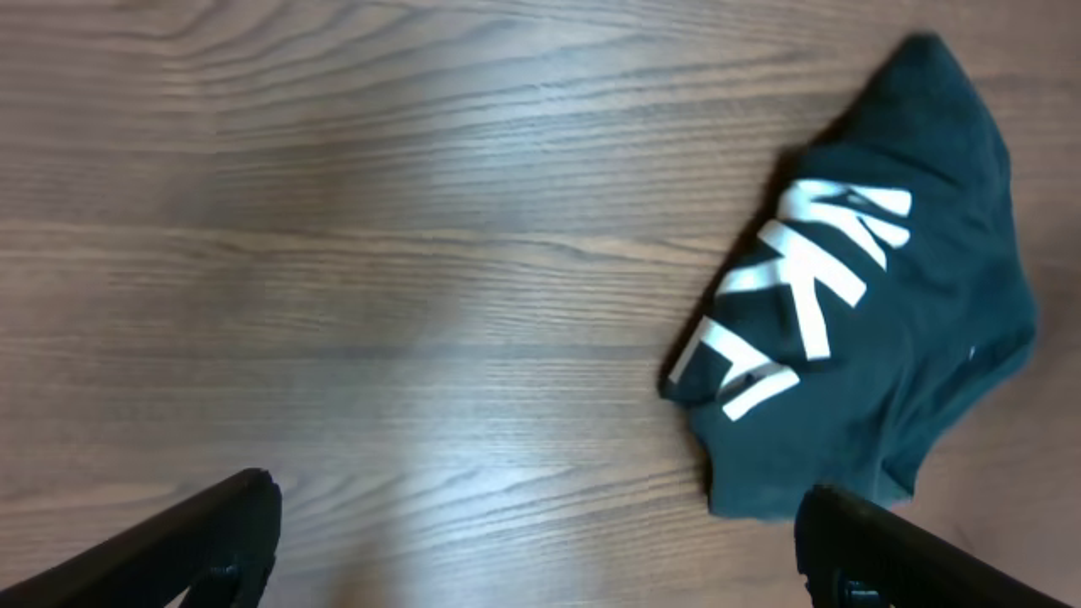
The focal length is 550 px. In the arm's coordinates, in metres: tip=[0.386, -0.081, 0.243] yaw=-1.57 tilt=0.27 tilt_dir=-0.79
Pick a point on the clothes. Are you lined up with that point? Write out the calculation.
Clothes: pixel (862, 304)
Going straight down, the gripper lands at: (462, 253)
Offset right in the picture: about 0.230 m
Offset up in the picture: about -0.025 m
Picture right, in the arm's axes = (cos(yaw), sin(yaw)) = (cos(-1.57), sin(-1.57)) = (0.001, -1.000)
Picture up, in the arm's axes = (-sin(yaw), cos(yaw)) = (1.000, 0.001)
Move = offset right * picture right + offset up * picture up = 0.230 * (0.001, -1.000) + (-0.025) * (1.000, 0.001) = (-0.025, -0.230) m
Target = tip + move = (0.386, -0.081) + (-0.025, -0.230) = (0.361, -0.311) m
Length of the move = sqrt((-0.025)^2 + (-0.230)^2) = 0.231 m
Lined up (within 0.02 m)? 0.231 >= 0.02, so no
